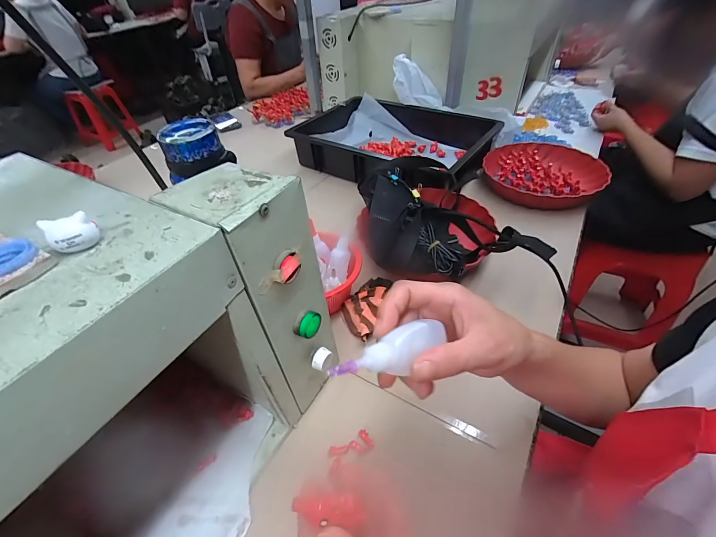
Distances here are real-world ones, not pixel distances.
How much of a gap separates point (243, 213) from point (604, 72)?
153.2 cm

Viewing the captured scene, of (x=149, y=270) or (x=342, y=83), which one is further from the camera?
(x=342, y=83)

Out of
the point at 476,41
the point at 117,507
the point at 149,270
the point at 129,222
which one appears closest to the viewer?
the point at 149,270

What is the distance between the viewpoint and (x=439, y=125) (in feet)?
2.927

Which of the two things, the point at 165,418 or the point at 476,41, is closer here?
the point at 165,418

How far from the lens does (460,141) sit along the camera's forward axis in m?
0.887

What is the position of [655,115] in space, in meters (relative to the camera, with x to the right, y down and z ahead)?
(0.938, -0.481, 1.078)

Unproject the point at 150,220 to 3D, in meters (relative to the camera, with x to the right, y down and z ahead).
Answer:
(-0.144, -0.033, 0.237)

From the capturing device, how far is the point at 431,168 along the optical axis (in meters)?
0.657

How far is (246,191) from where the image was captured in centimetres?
26.6

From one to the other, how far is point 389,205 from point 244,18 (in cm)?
106.1

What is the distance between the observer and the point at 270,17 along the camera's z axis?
127.1 cm

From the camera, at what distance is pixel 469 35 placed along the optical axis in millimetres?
709

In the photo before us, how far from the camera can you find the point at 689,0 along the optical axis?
711mm

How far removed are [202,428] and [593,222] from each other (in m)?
1.063

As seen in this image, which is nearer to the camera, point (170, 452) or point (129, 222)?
point (129, 222)

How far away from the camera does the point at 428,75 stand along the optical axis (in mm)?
873

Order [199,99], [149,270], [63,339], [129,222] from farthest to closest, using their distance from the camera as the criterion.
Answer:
[199,99]
[129,222]
[149,270]
[63,339]

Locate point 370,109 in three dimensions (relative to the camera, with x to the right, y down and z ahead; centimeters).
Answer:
(3.6, -45.0, 96.8)

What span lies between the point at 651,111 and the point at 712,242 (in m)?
0.458

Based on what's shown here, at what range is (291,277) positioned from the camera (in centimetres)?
30.0

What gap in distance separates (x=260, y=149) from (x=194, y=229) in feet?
2.950

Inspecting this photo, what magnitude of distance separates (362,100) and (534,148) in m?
0.485
